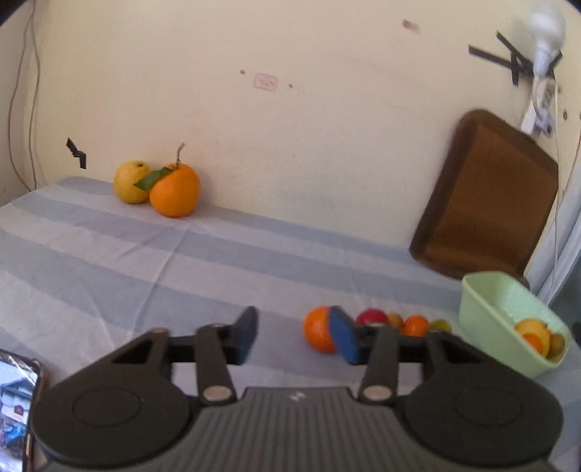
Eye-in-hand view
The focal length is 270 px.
**Quick one: depth of the yellow fruit at pixel (130,182)? Tell me briefly.**
338 mm or so.

**What's the depth of the orange at pixel (318,332) in this frame? Tell me briefly.**
207 mm.

**Checking: how far is the light green basket at pixel (487,309) from my camera right now? Tell me briefly.**
Roughly 239 mm.

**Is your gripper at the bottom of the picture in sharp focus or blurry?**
Blurry

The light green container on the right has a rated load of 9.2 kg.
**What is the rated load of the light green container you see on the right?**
9.2 kg

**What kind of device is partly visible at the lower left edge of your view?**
A phone-like device with a lit screen

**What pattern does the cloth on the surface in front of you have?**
Wide grey and off-white stripes

**Please tell me whether pixel (321,396) or the point at pixel (487,196) is farther from the camera. Tell me briefly.**
The point at pixel (487,196) is more distant.

